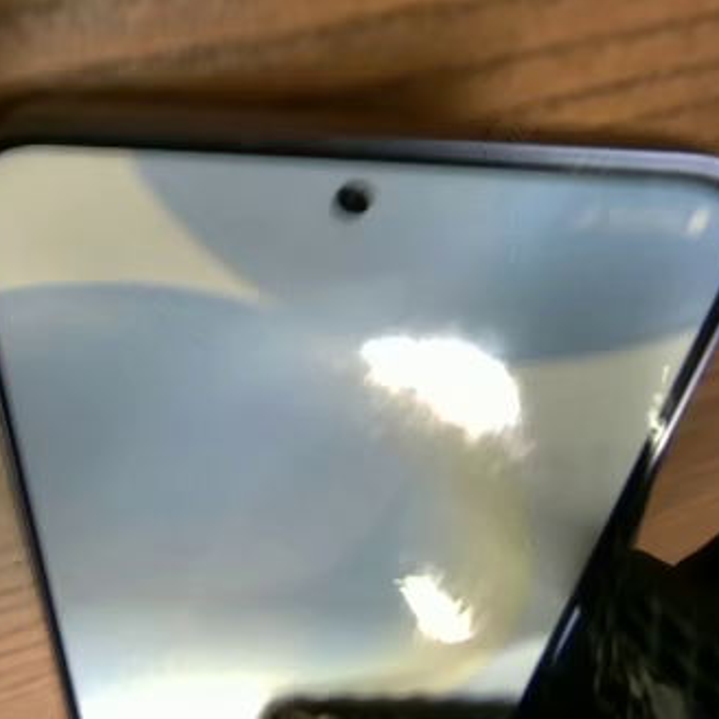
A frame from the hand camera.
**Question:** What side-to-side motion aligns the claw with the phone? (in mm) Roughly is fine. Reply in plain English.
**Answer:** Looks like 11 mm to the right.

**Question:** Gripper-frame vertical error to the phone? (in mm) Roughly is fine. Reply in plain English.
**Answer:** A correction of 34 mm up.

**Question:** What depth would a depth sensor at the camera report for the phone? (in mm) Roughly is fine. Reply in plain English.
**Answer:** The phone sits about 83 mm away.

